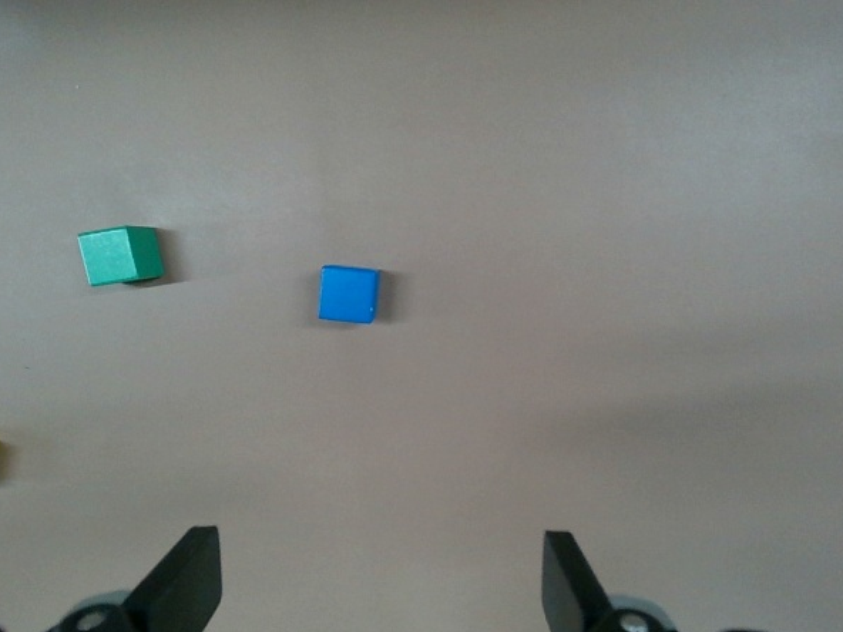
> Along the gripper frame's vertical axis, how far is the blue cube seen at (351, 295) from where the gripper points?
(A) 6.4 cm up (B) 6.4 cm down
A
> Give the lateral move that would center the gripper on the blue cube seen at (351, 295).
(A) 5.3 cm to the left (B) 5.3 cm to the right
A
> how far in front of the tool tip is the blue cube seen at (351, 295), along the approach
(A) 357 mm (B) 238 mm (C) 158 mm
A
